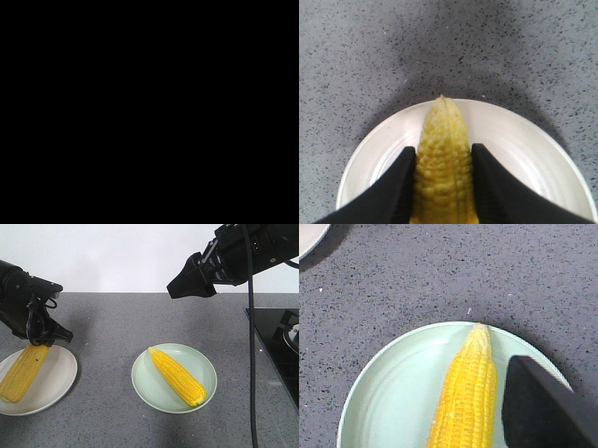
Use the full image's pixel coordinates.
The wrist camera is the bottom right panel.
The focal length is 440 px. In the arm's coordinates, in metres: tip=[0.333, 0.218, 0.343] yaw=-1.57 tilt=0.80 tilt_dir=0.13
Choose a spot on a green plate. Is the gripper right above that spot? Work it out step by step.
Green plate: pixel (378, 425)
Spot straight below the gripper: (439, 444)
Offset right in the picture ≈ -0.051 m
Offset up in the picture ≈ 0.016 m
Picture right, in the arm's axes = (cos(yaw), sin(yaw)) = (cos(-1.57), sin(-1.57)) = (0.001, -1.000)
Picture up, in the arm's axes = (-sin(yaw), cos(yaw)) = (1.000, 0.001)
Move = offset right · picture right + offset up · picture up = -0.051 · (0.001, -1.000) + 0.016 · (1.000, 0.001) = (0.016, 0.051) m
Goal = tip + move = (0.333, 0.218) + (0.016, 0.051) = (0.349, 0.269) m
Distance to move = √(0.016² + 0.051²) = 0.053 m
Lined up (within 0.02 m)? 0.053 ≥ 0.02, so no
